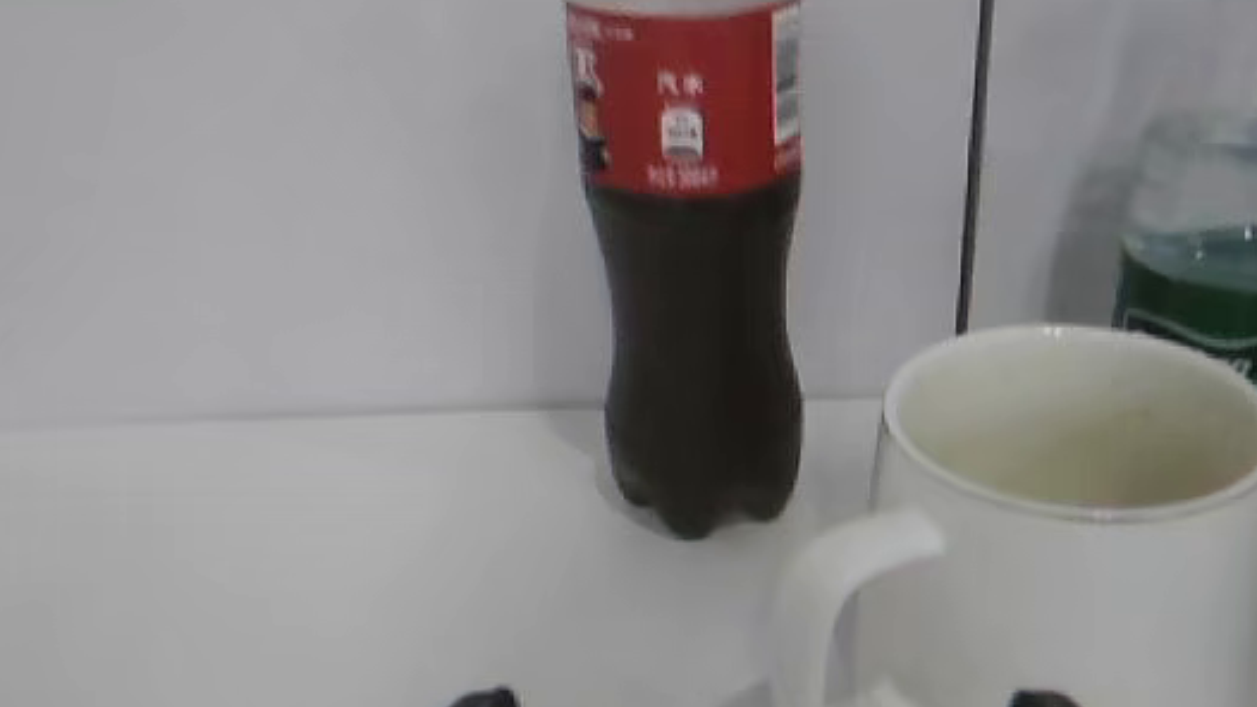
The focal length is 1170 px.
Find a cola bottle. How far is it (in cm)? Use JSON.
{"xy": [684, 10], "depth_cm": 28.4}
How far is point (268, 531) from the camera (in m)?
0.373
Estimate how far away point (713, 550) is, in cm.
35.6
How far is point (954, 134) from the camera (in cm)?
38.9
